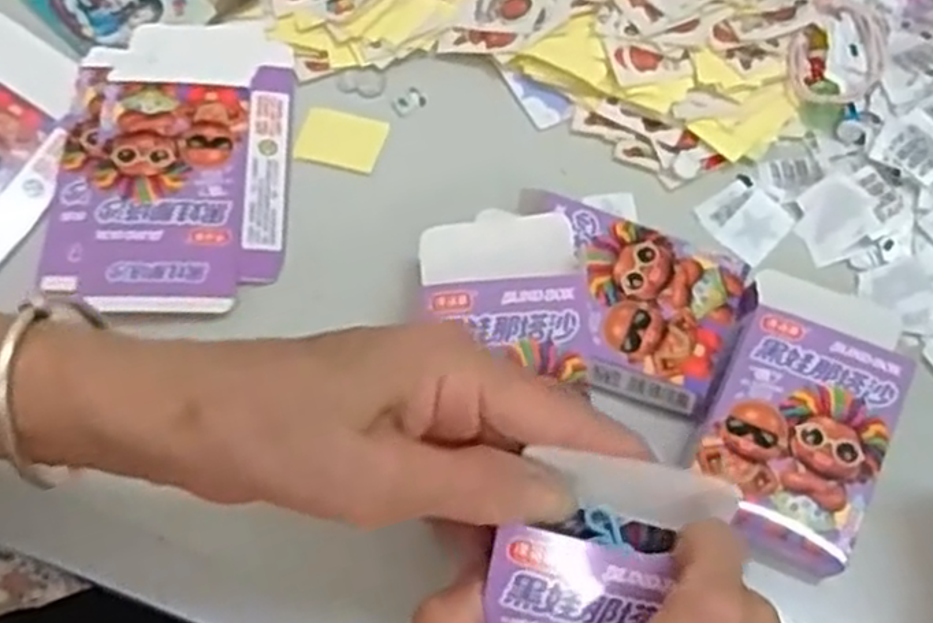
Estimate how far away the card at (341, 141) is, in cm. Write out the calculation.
Edge pixels: (296, 130), (384, 149)
Actual size ≈ 4.2 cm
Apparent size = √((384 - 296)² + (149 - 130)²) = 90 px
Focal length ≈ 980 px
Depth = focal length · actual size / apparent size = 980 · 4.2 / 90 = 45.7 cm
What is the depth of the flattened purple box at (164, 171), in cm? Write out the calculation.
Edge pixels: (164, 23), (164, 318)
Actual size ≈ 13.4 cm
Apparent size = 318 - 23 = 295 px
Depth = focal length · actual size / apparent size = 980 · 13.4 / 295 = 44.5 cm
